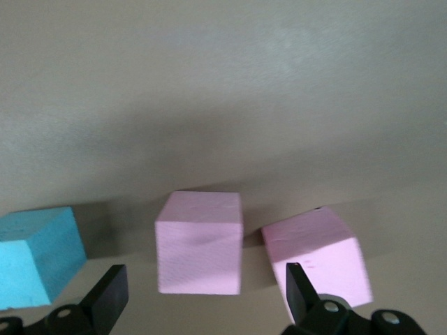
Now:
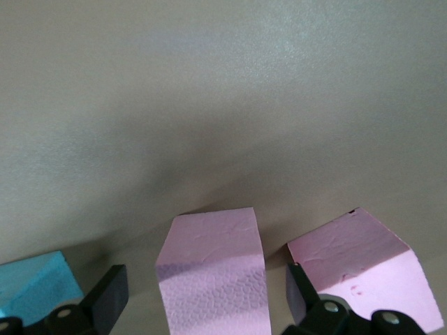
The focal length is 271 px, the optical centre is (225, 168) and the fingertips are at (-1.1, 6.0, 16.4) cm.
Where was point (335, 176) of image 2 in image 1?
[309, 176]
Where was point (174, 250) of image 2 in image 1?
[171, 214]
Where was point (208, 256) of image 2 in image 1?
[199, 220]
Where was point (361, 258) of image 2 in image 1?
[316, 241]
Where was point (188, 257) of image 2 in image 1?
[182, 219]
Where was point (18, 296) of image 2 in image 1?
[37, 235]
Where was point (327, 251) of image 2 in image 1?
[292, 234]
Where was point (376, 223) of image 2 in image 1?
[334, 218]
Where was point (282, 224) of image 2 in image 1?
[260, 210]
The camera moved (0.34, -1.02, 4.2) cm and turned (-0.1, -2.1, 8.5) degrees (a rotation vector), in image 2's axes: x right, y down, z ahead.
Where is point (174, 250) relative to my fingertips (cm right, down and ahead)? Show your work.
Same point in image 1: (171, 214)
Lens distortion: small
Without the rotation = (171, 214) rotated by (0.1, 2.1, -8.5) degrees = (189, 220)
Disparity in y = 220 - 250 = -30 px
Pixels from centre = 220 - 168 = 52 px
Depth = (focal length × move down - pixels from centre × move ahead) / disparity = (271 × (-1.02) - 52 × 4.2) / (-30) = (-276.42 - 218.4) / (-30) = -494.82 / (-30) = 16.5 cm
Right of the camera = (x - centre x) × depth / focal length = (174 - 225) × 16.5 / 271 = -3.1 cm
Down from the camera = (y - centre y) × depth / focal length = (250 - 168) × 16.5 / 271 = 5.0 cm
From the fingertips = (right, down, depth) - fingertips = (-3.1, 5.0, 16.5) - (-1.1, 6.0, 16.4) = (-2.0, -1.0, 0.1) cm
Is that point where the fingertips would close? yes
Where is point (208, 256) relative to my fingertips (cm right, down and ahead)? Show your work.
Same point in image 1: (199, 220)
Lens distortion: small
Without the rotation = (199, 220) rotated by (0.1, 2.1, -8.5) degrees = (217, 222)
Disparity in y = 222 - 256 = -34 px
Pixels from centre = 222 - 168 = 54 px
Depth = (focal length × move down - pixels from centre × move ahead) / disparity = (271 × (-1.02) - 54 × 4.2) / (-34) = (-276.42 - 226.8) / (-34) = -503.22 / (-34) = 14.8 cm
Right of the camera = (x - centre x) × depth / focal length = (208 - 225) × 14.8 / 271 = -0.9 cm
Down from the camera = (y - centre y) × depth / focal length = (256 - 168) × 14.8 / 271 = 4.8 cm
From the fingertips = (right, down, depth) - fingertips = (-0.9, 4.8, 14.8) - (-1.1, 6.0, 16.4) = (0.2, -1.2, -1.6) cm
Is that point where the fingertips would close? maybe
